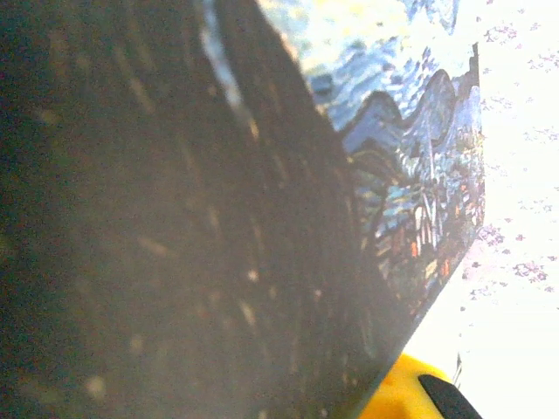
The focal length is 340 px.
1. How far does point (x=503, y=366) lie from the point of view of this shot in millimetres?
Roughly 617 mm from the viewpoint.
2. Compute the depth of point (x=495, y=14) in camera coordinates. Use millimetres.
It's roughly 585 mm from the lens.
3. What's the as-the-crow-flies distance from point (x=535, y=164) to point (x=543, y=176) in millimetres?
I get 24 mm.
